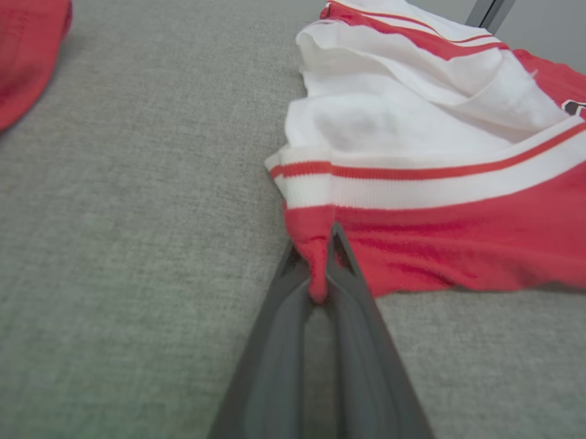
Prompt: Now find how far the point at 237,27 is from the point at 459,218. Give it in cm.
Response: Looks like 17.4cm.

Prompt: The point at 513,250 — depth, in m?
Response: Roughly 0.094m.

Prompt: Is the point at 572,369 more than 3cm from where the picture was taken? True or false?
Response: true

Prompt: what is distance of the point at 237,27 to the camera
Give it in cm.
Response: Estimated at 18.5cm.

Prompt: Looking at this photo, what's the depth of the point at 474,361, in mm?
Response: Depth: 80mm.

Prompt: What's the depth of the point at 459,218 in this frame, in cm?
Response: I'd say 9.6cm.

